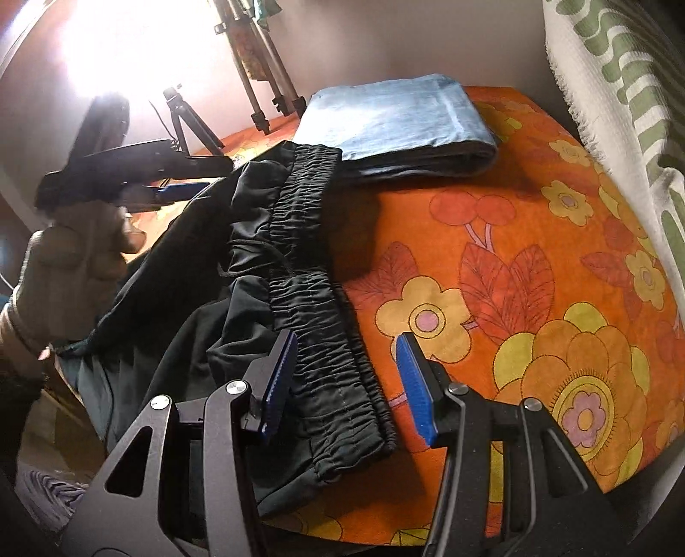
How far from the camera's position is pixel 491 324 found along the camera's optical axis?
16.0 centimetres

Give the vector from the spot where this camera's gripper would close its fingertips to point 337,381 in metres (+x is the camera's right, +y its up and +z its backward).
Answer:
(-0.005, -0.029, -0.021)

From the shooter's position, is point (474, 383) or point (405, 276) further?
point (405, 276)

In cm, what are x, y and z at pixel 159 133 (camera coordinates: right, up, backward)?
(-47.5, 35.9, -48.5)

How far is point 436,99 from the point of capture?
0.276m

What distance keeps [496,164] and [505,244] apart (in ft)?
0.390

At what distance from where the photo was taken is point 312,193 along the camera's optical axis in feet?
0.660

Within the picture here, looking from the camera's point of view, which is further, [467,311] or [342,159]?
[342,159]

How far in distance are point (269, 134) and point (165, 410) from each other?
0.493 meters

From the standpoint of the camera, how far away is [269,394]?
0.071 meters

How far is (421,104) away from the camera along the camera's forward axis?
276 mm

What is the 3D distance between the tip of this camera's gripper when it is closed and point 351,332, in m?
0.050

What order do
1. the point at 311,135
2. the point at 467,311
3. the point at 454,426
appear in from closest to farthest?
the point at 454,426
the point at 467,311
the point at 311,135

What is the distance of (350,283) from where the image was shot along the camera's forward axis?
0.209 m

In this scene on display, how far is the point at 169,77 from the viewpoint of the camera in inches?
12.03

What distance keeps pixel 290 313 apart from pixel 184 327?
10.5cm

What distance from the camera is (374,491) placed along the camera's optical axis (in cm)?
12.0

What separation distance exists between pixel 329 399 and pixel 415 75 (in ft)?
1.799

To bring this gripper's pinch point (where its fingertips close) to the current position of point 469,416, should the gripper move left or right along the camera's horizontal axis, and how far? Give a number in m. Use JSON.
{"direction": "right", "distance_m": 0.037}

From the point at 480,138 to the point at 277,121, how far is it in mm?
425

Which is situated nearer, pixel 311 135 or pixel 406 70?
pixel 311 135

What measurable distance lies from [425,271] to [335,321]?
8.0 centimetres

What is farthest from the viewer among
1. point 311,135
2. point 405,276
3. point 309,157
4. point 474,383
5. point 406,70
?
point 406,70

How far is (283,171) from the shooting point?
0.222 m

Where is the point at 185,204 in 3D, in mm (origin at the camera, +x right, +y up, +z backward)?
(-278, 120, -390)

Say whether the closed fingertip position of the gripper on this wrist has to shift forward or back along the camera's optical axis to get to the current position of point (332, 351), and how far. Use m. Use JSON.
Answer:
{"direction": "forward", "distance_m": 0.034}

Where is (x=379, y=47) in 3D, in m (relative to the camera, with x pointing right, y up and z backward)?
(0.065, 0.424, -0.359)
